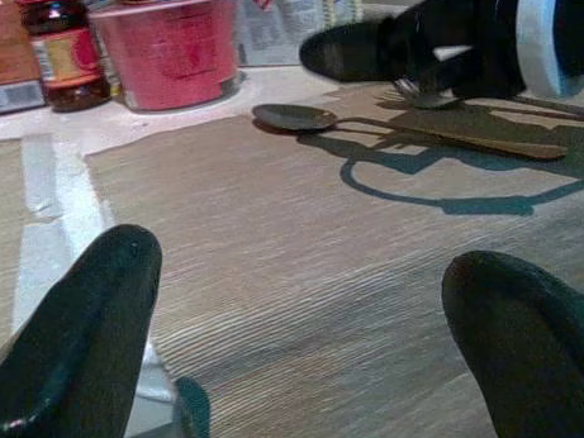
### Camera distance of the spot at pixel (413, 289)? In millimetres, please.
about 197mm

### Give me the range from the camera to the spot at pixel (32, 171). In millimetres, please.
about 331mm

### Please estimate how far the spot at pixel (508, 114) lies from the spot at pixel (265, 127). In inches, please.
about 6.0in

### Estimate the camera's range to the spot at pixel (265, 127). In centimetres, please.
about 35.3cm

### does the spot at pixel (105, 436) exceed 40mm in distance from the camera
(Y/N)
Y

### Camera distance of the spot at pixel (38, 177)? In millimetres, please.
about 319mm

